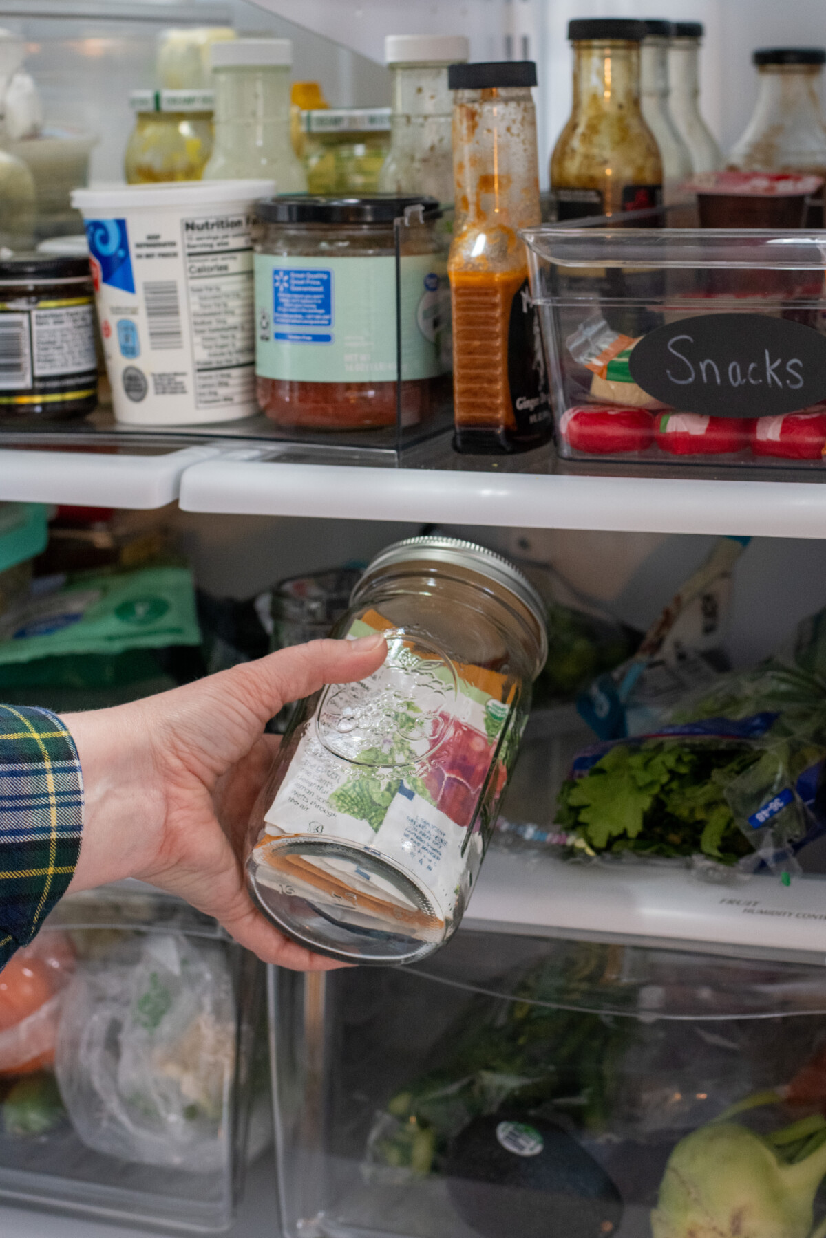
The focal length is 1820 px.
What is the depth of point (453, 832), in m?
0.82
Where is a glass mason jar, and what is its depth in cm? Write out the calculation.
Position in the image: (403, 756)
Edge pixels: (325, 953), (480, 549)
Size in the image = sqrt((480 - 325)^2 + (953 - 549)^2) = 433 px
True size: about 19.8 cm
Depth = focal length * true size / size in the image = 1820 * 19.8 / 433 = 83.2 cm
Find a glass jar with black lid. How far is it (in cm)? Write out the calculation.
Position in the image: (347, 309)
Edge pixels: (342, 430), (352, 197)
Size in the image = sqrt((352 - 342)^2 + (430 - 197)^2) = 233 px
True size: about 11.5 cm
Depth = focal length * true size / size in the image = 1820 * 11.5 / 233 = 89.8 cm
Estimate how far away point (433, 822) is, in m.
0.81
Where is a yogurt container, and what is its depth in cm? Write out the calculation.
Position in the image: (176, 297)
Edge pixels: (164, 186), (186, 424)
Size in the image = sqrt((186 - 164)^2 + (424 - 186)^2) = 239 px
True size: about 12.3 cm
Depth = focal length * true size / size in the image = 1820 * 12.3 / 239 = 93.7 cm
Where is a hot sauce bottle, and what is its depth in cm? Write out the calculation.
Position in the image: (495, 261)
Edge pixels: (492, 61), (499, 451)
Size in the image = sqrt((499 - 492)^2 + (451 - 61)^2) = 390 px
True size: about 18.9 cm
Depth = focal length * true size / size in the image = 1820 * 18.9 / 390 = 88.2 cm
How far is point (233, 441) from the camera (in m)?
0.94
